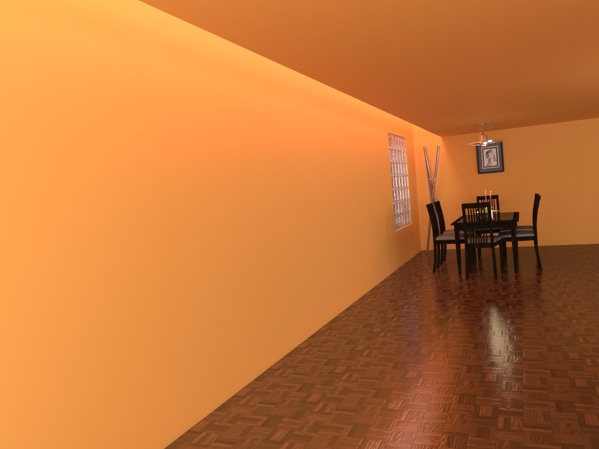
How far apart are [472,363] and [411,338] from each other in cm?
63

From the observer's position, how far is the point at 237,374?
287 centimetres

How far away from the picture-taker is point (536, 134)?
7.34 meters

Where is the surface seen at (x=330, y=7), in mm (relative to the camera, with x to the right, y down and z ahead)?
(113, -781, 1865)

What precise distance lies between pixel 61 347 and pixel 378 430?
4.40 feet

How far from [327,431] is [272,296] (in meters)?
1.15

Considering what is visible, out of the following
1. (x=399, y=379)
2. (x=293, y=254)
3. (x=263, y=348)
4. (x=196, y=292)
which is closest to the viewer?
(x=196, y=292)

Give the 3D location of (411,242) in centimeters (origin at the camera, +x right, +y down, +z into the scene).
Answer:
(160, 26, 742)

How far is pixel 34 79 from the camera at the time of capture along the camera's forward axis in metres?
1.77

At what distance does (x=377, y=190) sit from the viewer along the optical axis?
230 inches

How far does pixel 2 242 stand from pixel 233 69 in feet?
5.86

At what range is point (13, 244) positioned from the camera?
1.66 meters

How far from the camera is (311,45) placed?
233cm

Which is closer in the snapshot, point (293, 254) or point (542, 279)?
point (293, 254)

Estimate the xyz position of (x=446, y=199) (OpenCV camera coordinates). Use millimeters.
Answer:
(2240, -387, 7898)

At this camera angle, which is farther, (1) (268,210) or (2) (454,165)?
(2) (454,165)

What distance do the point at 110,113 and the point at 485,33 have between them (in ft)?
5.56

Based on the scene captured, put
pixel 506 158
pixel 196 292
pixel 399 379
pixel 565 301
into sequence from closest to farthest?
pixel 196 292, pixel 399 379, pixel 565 301, pixel 506 158

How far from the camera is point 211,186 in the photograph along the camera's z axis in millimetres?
2735

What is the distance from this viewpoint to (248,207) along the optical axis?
3095 mm

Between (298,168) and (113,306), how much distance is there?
6.71 ft

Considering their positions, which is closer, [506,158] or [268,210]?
[268,210]

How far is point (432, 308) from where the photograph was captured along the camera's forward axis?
4328 mm
